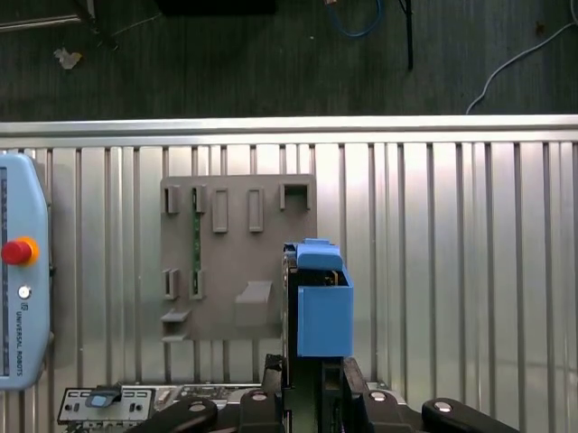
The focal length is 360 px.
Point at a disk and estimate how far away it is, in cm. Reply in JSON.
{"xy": [321, 308], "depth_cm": 12.4}
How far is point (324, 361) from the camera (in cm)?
12.9
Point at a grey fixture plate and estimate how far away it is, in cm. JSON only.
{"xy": [237, 257], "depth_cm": 47.0}
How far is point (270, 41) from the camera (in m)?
1.302
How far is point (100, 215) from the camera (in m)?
0.479
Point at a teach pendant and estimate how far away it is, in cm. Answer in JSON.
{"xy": [18, 299], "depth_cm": 43.6}
